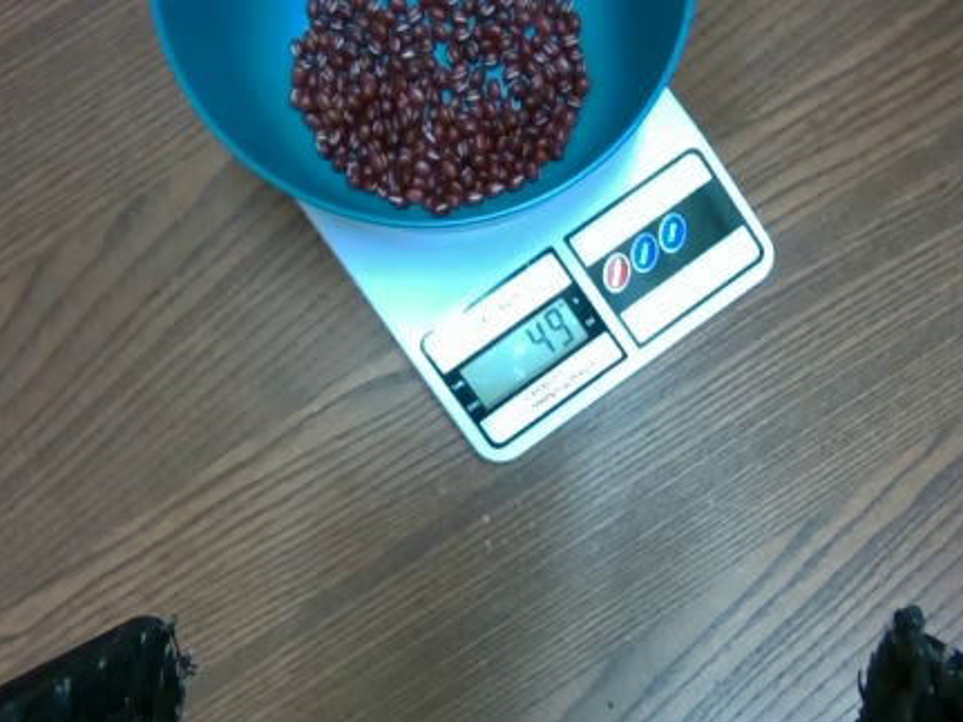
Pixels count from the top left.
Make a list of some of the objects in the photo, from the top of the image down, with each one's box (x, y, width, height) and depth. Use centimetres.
blue bowl: [152, 0, 543, 228]; 25.2 cm
white digital kitchen scale: [306, 92, 467, 371]; 30.0 cm

